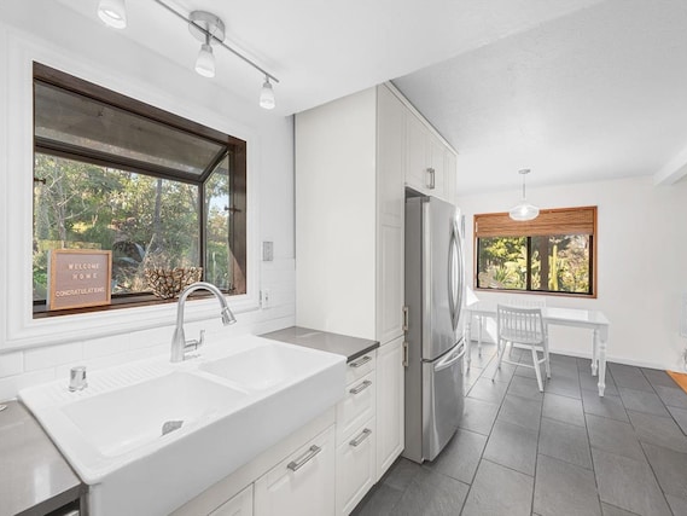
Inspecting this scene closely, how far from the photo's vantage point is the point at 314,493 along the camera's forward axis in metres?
1.25

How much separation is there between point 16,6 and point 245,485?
1.75m

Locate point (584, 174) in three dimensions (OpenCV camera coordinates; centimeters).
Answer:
(301, -104, 383)

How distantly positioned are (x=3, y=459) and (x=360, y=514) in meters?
1.55

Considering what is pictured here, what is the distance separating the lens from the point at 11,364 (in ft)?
3.34

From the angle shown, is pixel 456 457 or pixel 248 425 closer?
pixel 248 425

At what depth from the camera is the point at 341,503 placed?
144 cm

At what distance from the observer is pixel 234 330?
5.62 feet

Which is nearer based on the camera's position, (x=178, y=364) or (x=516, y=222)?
(x=178, y=364)

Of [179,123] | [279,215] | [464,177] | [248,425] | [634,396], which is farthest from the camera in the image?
[464,177]

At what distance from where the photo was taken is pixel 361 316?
70.0 inches

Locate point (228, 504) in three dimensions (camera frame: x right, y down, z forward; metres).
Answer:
(-0.34, 0.72, 0.90)

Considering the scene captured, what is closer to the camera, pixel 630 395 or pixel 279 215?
pixel 279 215

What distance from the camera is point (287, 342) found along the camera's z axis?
64.9 inches

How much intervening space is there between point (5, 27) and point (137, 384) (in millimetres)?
1272

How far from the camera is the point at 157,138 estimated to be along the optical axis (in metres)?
1.57

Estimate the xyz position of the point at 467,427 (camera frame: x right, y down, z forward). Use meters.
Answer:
(1.01, 1.37, 2.49)

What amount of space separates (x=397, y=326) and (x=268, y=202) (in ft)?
3.73

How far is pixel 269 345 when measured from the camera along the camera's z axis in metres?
1.62

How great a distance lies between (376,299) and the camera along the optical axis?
5.68 feet

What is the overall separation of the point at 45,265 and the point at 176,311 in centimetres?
52

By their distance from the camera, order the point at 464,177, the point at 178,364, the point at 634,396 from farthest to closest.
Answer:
the point at 464,177, the point at 634,396, the point at 178,364

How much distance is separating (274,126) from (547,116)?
2018 mm
